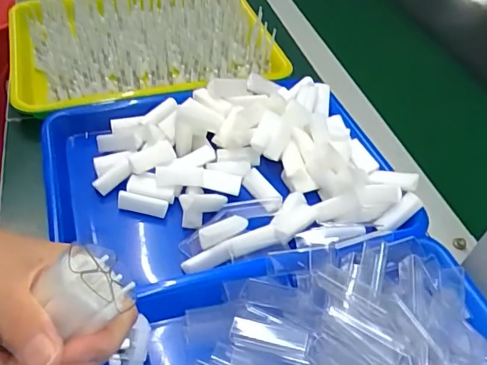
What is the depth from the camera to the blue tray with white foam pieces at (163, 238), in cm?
45.5
